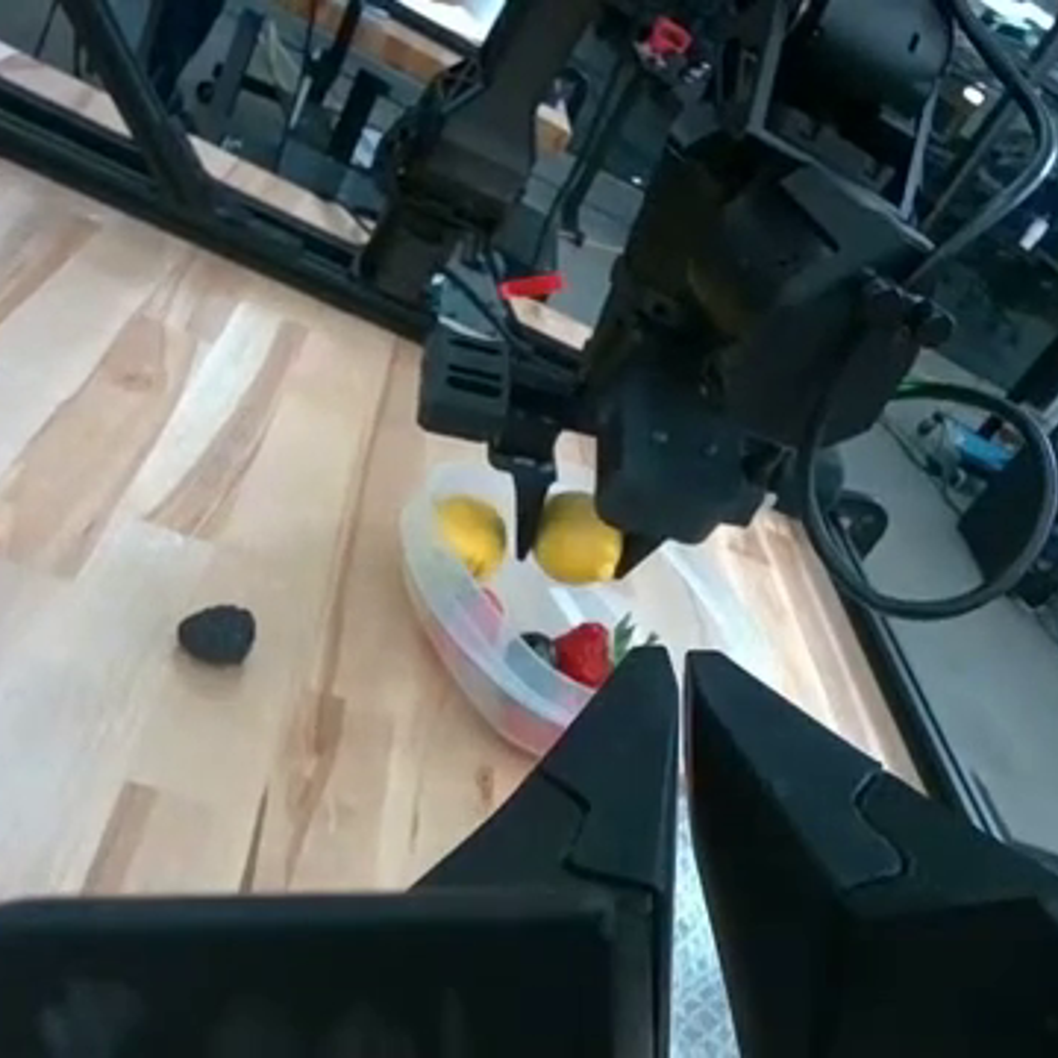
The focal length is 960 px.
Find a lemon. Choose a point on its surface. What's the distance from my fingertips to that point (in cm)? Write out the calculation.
Where the fingertips would meet: at (701, 689), depth: about 10.9 cm
Lemon: at (577, 542), depth: about 43.4 cm
Forward = object depth - fingertip depth = 43.4 - 10.9 = 32.5 cm
Right of the fingertips: about -2.5 cm
Down from the fingertips: about -1.1 cm
Total distance = sqrt(forward^2 + right^2 + down^2) = sqrt(32.5^2 + (-2.5)^2 + (-1.1)^2) = 32.6 cm
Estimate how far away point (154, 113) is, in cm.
57.5
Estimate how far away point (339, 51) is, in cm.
148.9
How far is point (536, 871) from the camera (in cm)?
6.0
